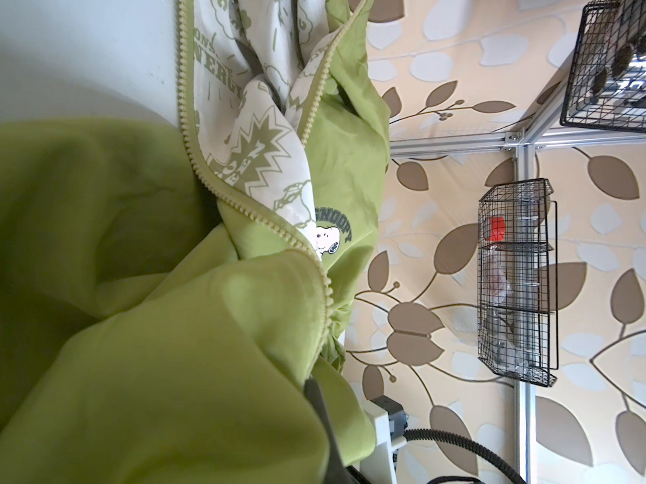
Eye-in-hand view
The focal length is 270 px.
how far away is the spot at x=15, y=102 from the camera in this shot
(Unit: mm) Roughly 86 mm
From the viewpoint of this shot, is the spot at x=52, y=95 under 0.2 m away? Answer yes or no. Yes
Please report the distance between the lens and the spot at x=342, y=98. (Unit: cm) Roughly 24.4 cm
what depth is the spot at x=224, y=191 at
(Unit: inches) Roughly 5.9 in
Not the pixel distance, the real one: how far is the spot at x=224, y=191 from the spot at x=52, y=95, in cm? Roughly 7.7 cm
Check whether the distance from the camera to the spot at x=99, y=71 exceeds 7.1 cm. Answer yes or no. Yes
